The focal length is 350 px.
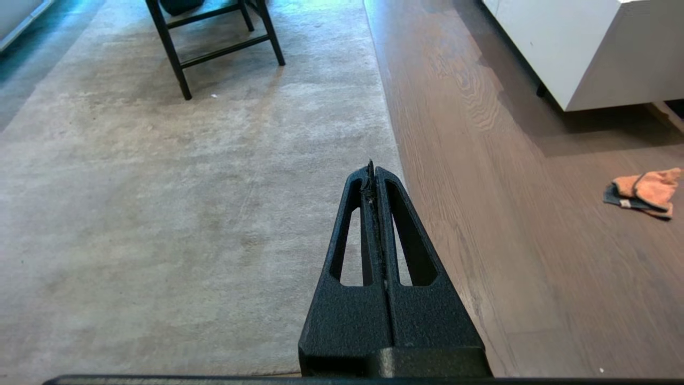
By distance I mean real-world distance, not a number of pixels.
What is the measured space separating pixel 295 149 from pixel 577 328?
87.6 centimetres

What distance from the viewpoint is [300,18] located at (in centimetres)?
167.5

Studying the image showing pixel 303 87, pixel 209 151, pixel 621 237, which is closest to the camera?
pixel 621 237

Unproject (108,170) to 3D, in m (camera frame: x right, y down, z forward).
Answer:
(-0.768, -0.098, 1.129)

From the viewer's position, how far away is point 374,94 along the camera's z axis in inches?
49.63

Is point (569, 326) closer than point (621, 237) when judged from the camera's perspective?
Yes

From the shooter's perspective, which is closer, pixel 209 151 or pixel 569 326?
pixel 569 326

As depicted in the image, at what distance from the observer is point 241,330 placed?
2.571ft

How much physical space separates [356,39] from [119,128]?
101.3cm

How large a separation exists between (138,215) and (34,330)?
0.353 meters

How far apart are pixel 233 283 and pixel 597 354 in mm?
811

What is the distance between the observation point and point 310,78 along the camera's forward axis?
1.355 m

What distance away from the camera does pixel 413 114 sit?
118.1 cm

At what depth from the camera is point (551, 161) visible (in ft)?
3.320

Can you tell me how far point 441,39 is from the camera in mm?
1464

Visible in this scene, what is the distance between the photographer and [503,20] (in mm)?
1296

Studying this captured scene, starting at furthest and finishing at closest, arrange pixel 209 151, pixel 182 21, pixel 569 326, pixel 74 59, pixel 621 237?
pixel 74 59 → pixel 182 21 → pixel 209 151 → pixel 621 237 → pixel 569 326

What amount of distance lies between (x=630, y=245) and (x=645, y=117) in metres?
0.536

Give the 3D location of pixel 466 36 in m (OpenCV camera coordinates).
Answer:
(0.536, -0.708, 1.475)

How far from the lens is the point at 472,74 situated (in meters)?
1.302

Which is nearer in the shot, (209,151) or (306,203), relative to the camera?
(306,203)

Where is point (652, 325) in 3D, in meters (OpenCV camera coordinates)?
(0.653, 0.262, 0.721)

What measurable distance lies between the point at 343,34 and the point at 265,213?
3.254 ft
